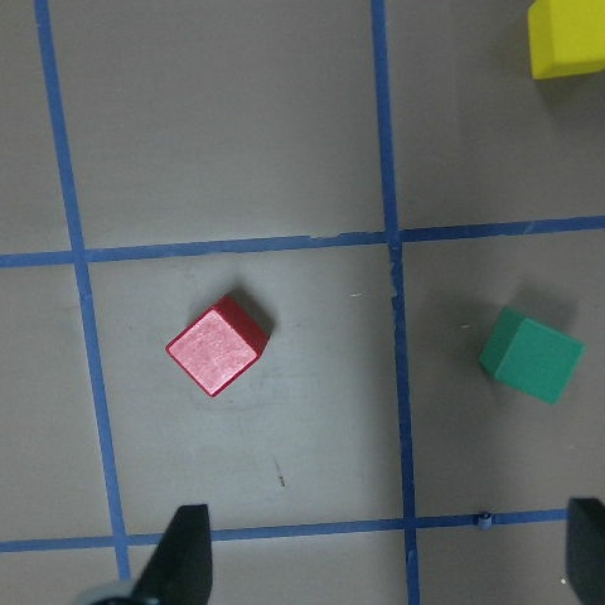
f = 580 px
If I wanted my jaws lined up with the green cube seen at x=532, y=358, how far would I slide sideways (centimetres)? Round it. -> right 12 centimetres
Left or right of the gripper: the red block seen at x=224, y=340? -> left
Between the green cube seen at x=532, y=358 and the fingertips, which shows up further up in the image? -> the green cube seen at x=532, y=358
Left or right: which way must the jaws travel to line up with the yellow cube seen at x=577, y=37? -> right
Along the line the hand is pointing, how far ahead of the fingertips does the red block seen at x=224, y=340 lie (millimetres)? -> about 246 millimetres
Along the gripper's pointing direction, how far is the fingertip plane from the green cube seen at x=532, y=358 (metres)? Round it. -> about 0.25 metres
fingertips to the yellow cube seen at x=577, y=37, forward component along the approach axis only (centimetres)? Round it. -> about 24 centimetres
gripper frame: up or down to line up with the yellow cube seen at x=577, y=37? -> up
